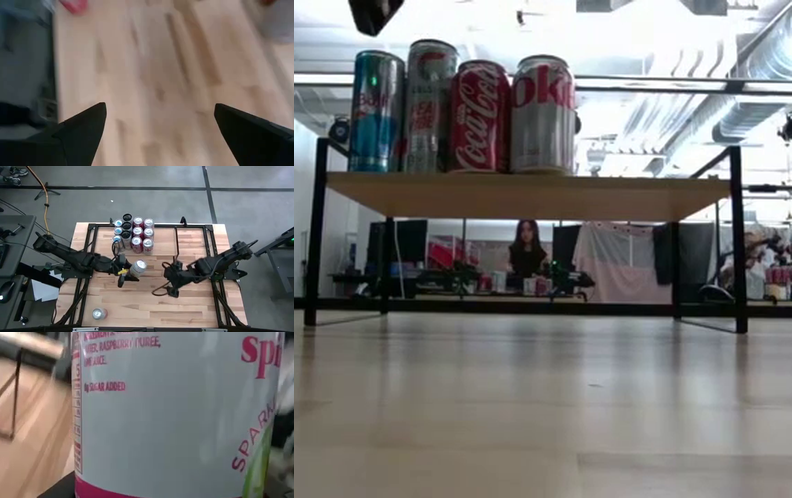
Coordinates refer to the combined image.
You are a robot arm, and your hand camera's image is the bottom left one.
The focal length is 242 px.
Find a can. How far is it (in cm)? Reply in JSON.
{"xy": [176, 429], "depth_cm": 6.0}
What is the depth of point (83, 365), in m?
0.07
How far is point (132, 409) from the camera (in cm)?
6.2
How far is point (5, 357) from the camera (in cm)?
61.3
